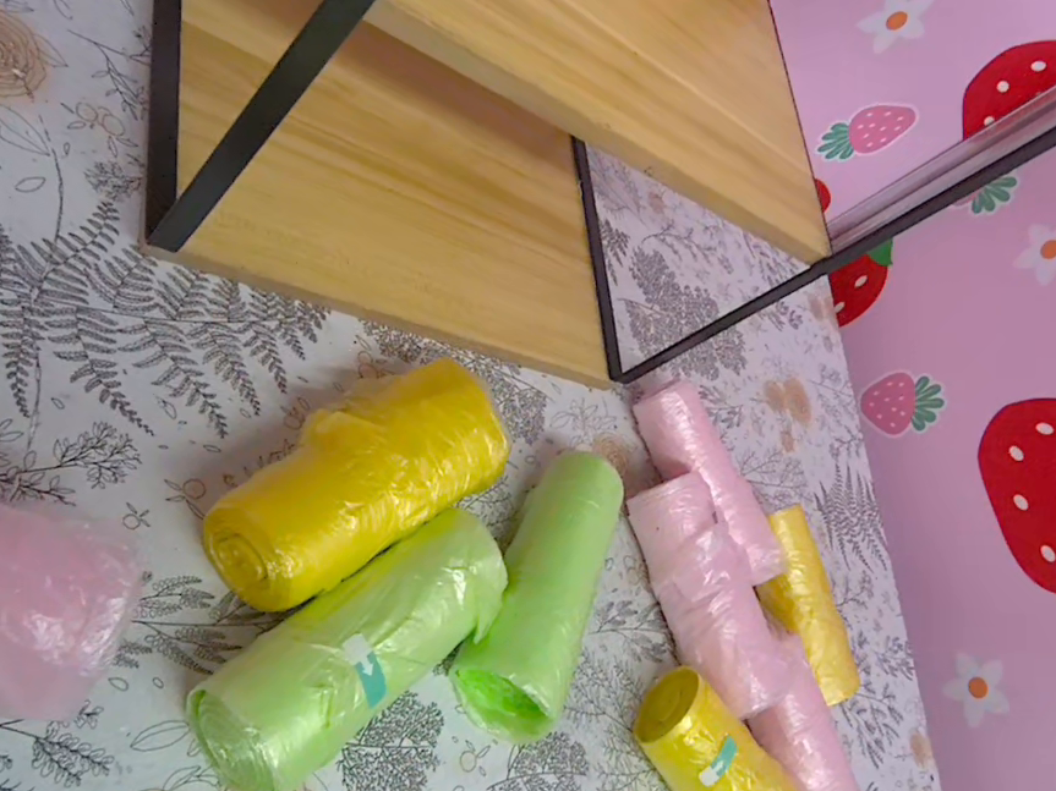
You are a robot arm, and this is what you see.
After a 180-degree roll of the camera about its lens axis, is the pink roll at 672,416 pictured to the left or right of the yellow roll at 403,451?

Left.

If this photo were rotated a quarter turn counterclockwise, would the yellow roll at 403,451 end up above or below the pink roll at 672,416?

Below.

